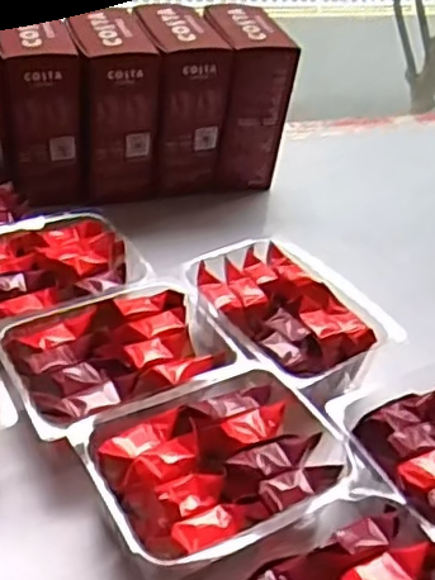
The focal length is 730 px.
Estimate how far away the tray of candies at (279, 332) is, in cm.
44.7
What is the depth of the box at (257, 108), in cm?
59.9
